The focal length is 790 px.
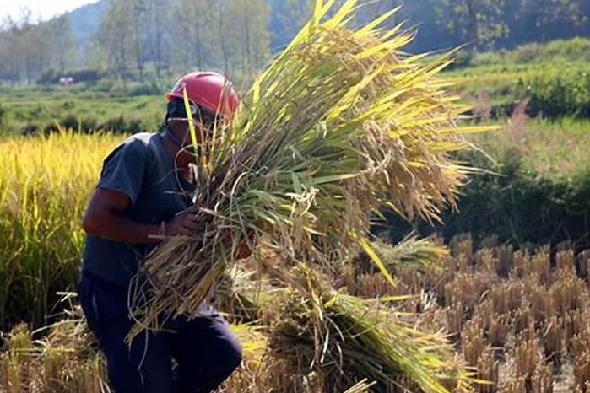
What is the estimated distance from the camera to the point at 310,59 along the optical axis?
269cm

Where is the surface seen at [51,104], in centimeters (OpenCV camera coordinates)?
(-779, -296, 2539)

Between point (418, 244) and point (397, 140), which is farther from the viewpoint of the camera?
point (418, 244)

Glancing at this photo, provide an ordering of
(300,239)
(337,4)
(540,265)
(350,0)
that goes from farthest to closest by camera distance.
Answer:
(540,265), (337,4), (350,0), (300,239)

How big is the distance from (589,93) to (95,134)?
8421 mm

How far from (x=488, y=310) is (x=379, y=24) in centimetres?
226

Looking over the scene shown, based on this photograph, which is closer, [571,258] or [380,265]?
[380,265]

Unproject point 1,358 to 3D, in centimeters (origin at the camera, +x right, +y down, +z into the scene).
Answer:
(-148, 82, 399)

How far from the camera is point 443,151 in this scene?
2.78 m

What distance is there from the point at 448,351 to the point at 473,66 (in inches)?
951

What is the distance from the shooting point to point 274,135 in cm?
258

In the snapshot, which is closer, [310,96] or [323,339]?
[310,96]

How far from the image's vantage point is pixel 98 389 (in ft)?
11.3

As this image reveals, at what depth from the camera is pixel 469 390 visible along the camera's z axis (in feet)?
11.0

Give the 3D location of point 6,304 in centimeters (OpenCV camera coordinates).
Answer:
(-170, 64, 466)

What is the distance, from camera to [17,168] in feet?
16.4

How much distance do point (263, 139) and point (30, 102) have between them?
2982cm

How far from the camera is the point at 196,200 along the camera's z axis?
2.54m

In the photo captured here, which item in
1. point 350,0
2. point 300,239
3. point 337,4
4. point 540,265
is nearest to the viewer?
point 300,239

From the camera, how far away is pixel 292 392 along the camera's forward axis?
338 centimetres

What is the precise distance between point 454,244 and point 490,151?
1.13 meters

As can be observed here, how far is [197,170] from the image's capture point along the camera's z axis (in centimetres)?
258

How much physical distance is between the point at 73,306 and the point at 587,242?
4.23 metres
